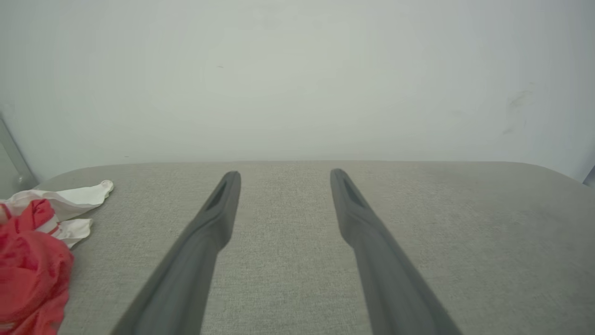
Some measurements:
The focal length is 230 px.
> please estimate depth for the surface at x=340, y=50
It's about 21.0 in away.
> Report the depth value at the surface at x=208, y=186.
Its depth is about 14.1 in.
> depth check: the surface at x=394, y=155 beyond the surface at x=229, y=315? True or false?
True
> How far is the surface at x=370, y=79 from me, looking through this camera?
It's about 22.4 in away.
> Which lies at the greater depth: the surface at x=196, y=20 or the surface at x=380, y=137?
That's the surface at x=380, y=137.
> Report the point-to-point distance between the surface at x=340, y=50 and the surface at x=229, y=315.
I'd say 21.5 in.
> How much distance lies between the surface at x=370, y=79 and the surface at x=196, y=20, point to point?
Looks like 16.6 in.
